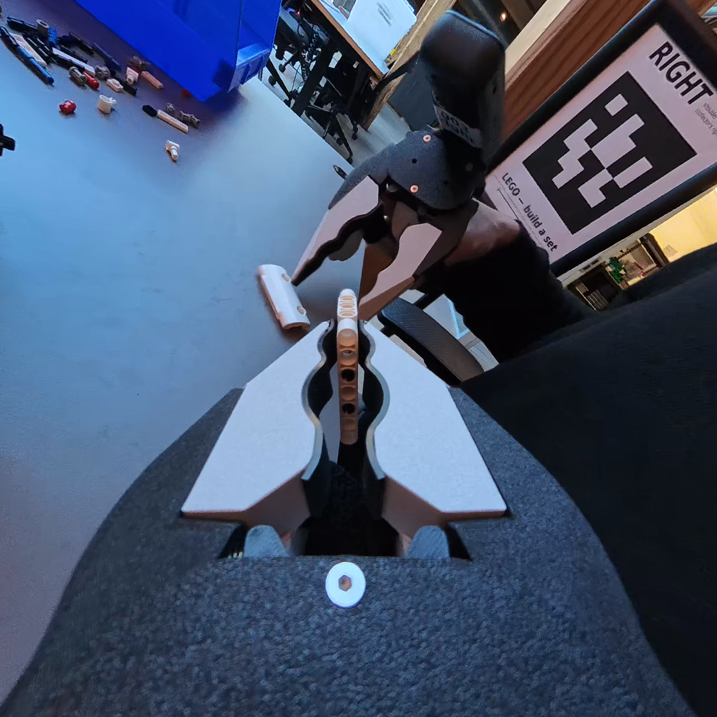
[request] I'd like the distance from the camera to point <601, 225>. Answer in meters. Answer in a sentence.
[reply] The image puts point <601, 225> at a depth of 0.498m.
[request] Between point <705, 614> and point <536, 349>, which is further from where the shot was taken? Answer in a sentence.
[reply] Of point <536, 349> and point <705, 614>, the one farther from the camera is point <536, 349>.
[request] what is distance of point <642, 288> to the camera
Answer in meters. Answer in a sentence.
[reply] Looking through the camera, point <642, 288> is about 0.302m away.
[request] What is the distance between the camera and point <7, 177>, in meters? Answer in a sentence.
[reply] In this image, the depth of point <7, 177> is roughly 0.164m.
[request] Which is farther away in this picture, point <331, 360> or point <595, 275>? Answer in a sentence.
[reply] Between point <331, 360> and point <595, 275>, the greater distance from the camera belongs to point <595, 275>.
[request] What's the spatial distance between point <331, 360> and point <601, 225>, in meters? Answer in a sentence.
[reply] Point <331, 360> and point <601, 225> are 0.568m apart.
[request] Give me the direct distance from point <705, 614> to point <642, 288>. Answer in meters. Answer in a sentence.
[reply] Going straight from point <705, 614> to point <642, 288> covers 0.260m.
